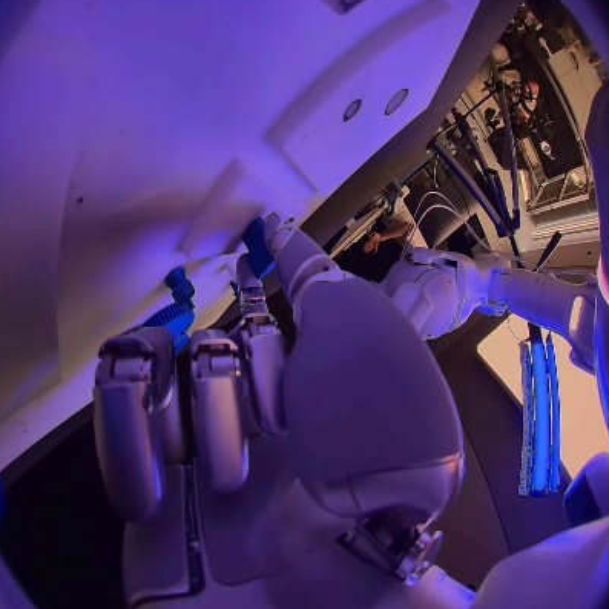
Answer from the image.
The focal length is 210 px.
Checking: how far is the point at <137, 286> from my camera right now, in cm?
Around 8.8 cm.
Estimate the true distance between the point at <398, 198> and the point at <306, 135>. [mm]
1410 mm or so.
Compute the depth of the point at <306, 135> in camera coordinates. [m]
Around 0.090 m.
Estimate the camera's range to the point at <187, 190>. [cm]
Roughly 7.2 cm.
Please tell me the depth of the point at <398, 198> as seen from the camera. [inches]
Estimated at 49.1 in.
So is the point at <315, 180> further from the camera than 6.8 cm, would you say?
Yes.
